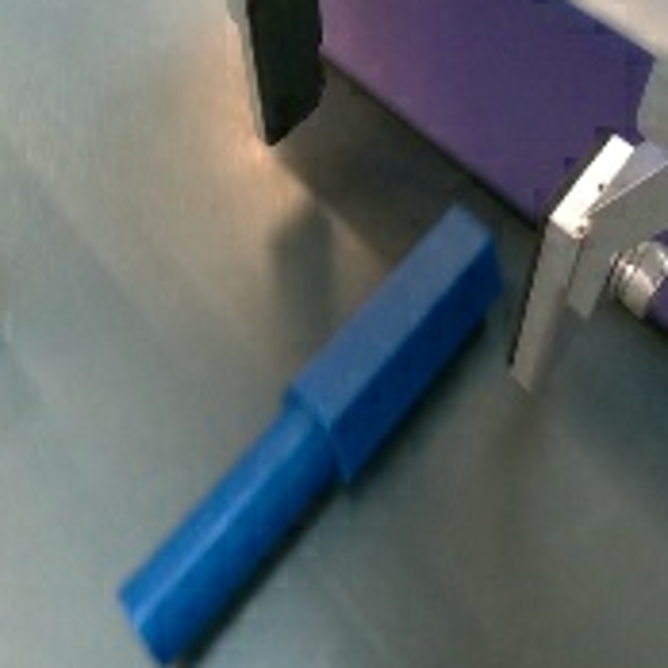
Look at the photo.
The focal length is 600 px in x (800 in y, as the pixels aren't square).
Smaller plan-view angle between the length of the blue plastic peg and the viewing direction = 50 deg
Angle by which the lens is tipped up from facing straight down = 36 deg
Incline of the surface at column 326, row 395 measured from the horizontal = 1 deg
